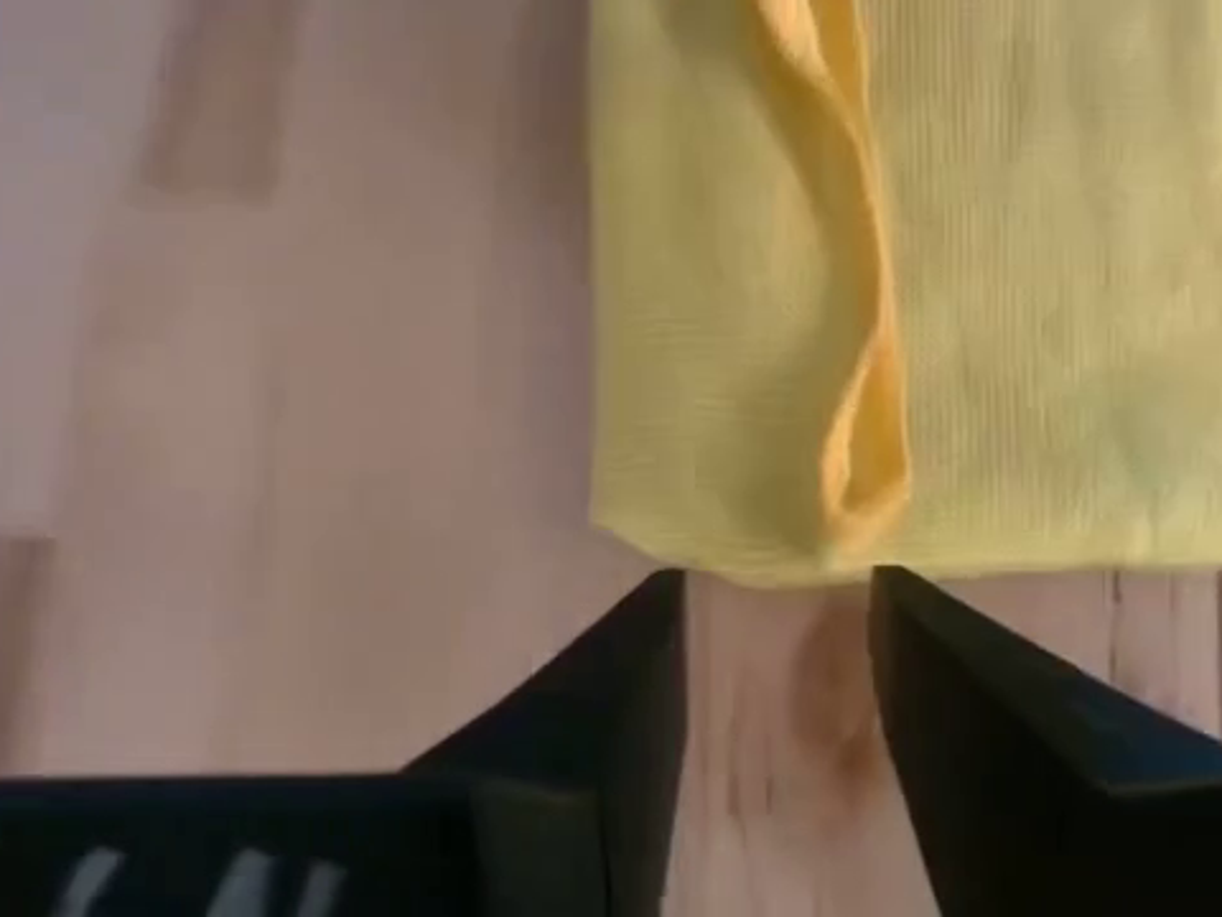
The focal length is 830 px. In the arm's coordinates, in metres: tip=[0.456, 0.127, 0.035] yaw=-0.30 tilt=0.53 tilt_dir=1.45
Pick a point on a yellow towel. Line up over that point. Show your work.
Yellow towel: at (1055, 255)
Going straight down, the gripper lands at: (778, 602)
Offset right in the image ≈ 0.046 m
Offset up in the image ≈ 0.056 m
Image right, in the arm's axes = (cos(yaw), sin(yaw)) = (cos(-0.30), sin(-0.30)) = (0.955, -0.296)
Image up, in the arm's axes = (-sin(yaw), cos(yaw)) = (0.296, 0.955)
Move = offset right × image right + offset up × image up = 0.046 × (0.955, -0.296) + 0.056 × (0.296, 0.955) = (0.061, 0.040) m
Target = tip + move = (0.456, 0.127) + (0.061, 0.040) = (0.517, 0.167) m
Distance to move = √(0.061² + 0.040²) = 0.073 m
Lined up before moving (within 0.02 m)? 0.073 ≥ 0.02, so no
